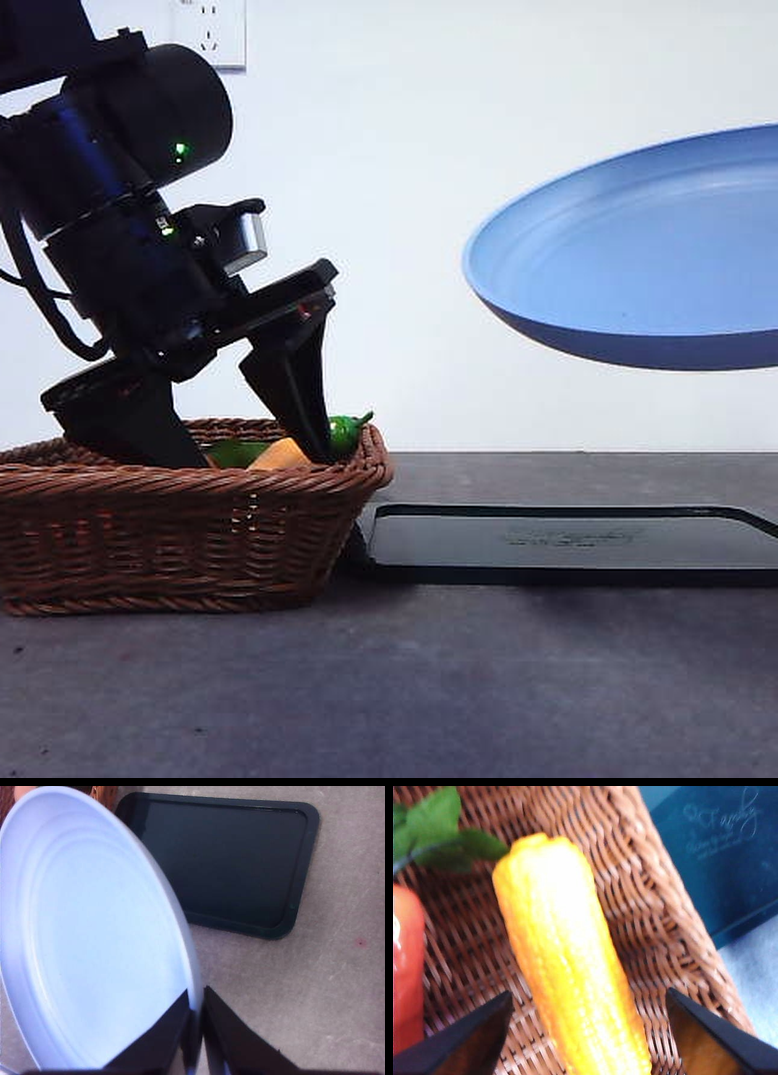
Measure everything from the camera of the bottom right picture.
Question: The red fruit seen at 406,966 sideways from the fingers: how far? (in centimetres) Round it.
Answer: left by 7

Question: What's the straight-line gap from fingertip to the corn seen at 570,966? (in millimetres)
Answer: 19

